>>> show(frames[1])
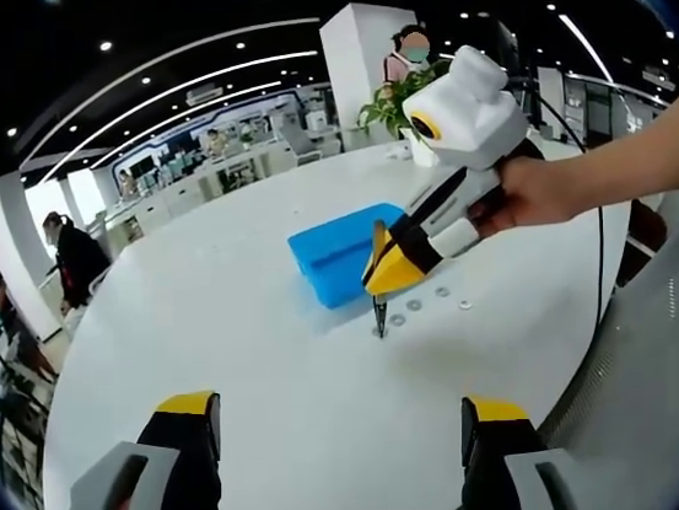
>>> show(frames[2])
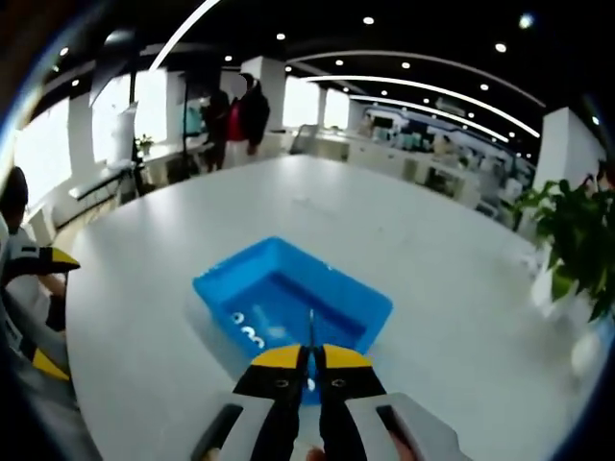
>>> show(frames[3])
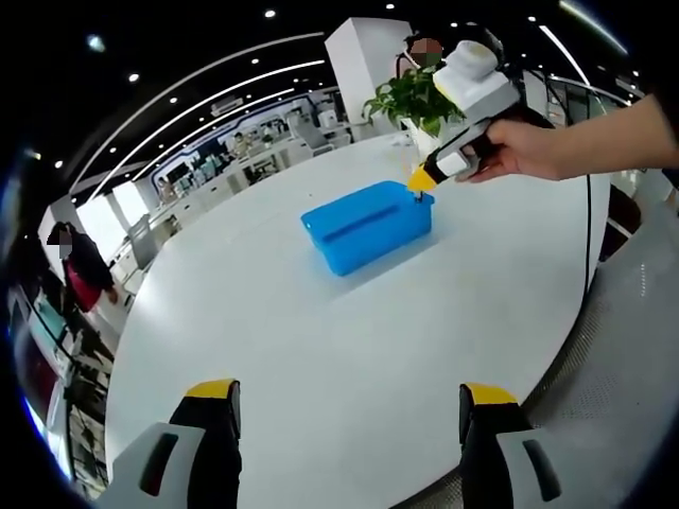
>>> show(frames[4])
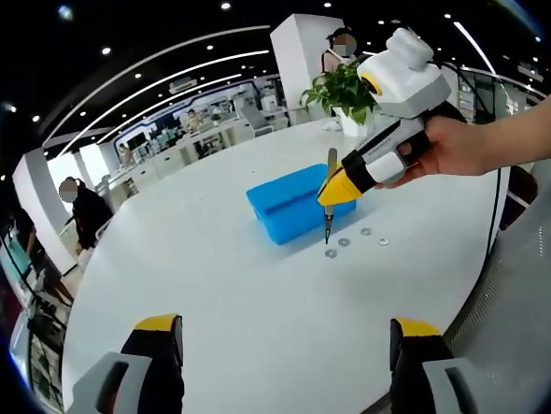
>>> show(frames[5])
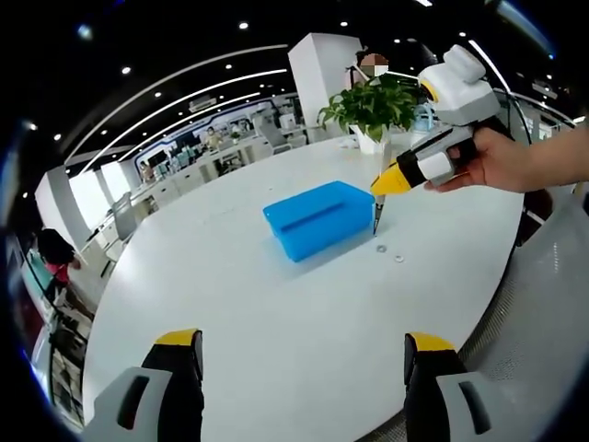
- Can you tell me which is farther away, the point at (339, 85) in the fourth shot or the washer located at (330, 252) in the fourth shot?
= point at (339, 85) in the fourth shot
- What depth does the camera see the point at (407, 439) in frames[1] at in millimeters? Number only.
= 157
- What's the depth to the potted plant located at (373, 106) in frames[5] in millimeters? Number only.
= 496
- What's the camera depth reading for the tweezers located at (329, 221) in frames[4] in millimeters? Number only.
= 228
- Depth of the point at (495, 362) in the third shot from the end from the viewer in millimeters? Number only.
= 156
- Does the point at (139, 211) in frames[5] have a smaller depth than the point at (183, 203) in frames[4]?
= no
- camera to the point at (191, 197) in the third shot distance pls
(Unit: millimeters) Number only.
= 1888
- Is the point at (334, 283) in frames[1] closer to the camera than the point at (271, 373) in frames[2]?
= no
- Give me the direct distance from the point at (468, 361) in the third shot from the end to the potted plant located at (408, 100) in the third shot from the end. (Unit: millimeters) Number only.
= 691
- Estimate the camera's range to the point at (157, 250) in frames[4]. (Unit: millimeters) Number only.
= 376
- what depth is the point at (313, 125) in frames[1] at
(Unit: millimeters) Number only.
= 2986
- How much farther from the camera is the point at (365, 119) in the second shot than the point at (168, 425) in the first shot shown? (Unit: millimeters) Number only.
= 3918
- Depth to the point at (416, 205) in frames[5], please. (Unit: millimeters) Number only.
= 350
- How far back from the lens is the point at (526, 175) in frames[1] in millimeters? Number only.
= 141
